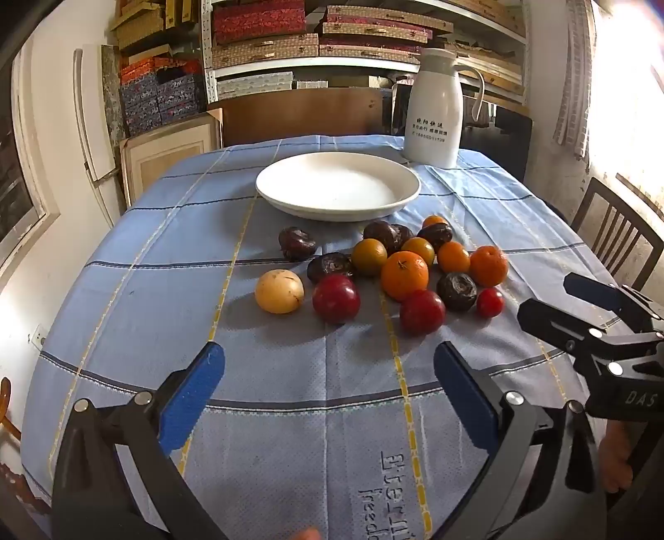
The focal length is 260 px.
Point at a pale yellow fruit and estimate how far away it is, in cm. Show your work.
Pixel: (279, 291)
Endpoints: (254, 291), (304, 291)
Apparent size = 304 - 254 = 50 px
Real size: about 4.4 cm
Depth = focal length * real size / apparent size = 260 * 4.4 / 50 = 22.9 cm
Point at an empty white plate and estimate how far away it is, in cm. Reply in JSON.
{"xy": [338, 185], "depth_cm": 41.8}
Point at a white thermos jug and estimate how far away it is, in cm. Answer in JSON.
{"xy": [434, 110], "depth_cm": 44.9}
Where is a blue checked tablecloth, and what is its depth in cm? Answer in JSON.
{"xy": [291, 374], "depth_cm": 18.3}
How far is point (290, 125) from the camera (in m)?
1.132
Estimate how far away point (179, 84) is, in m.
0.928
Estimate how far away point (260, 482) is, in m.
0.119
